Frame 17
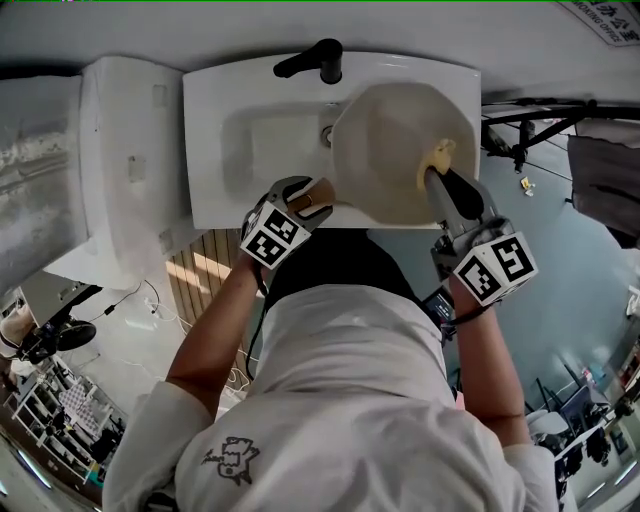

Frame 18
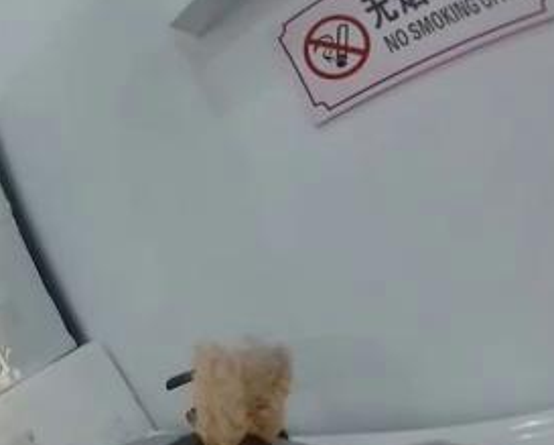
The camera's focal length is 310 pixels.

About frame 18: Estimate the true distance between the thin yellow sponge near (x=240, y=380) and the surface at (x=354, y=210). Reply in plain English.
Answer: Close to 25.0 cm.
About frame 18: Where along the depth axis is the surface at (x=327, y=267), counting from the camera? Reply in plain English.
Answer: 34.3 cm from the camera.
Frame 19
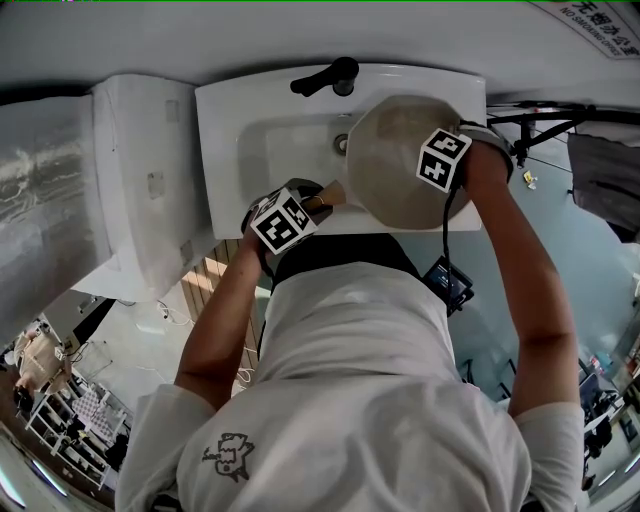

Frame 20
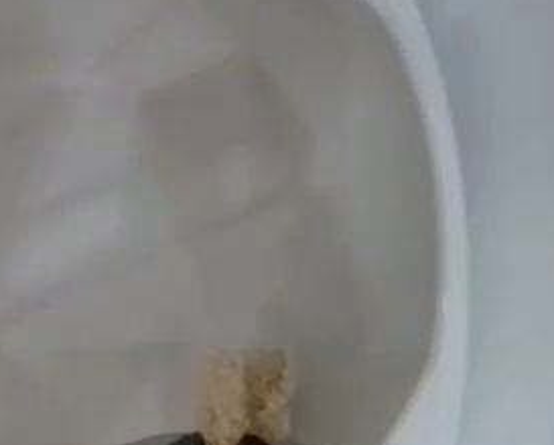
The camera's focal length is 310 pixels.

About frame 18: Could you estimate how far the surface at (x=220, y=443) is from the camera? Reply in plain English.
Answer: It's roughly 9.0 cm from the lens.
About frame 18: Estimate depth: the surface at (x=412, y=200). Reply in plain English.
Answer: Somewhere near 29.6 cm.
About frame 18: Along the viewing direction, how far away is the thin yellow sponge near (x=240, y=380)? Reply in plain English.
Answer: About 10.2 cm from the camera.
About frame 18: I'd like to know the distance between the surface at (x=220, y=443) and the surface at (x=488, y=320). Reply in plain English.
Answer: Around 30.2 cm.
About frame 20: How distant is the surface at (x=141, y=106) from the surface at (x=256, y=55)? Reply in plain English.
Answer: It comes to 6.6 cm.
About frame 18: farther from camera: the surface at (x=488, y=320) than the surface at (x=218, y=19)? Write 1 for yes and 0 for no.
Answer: 0
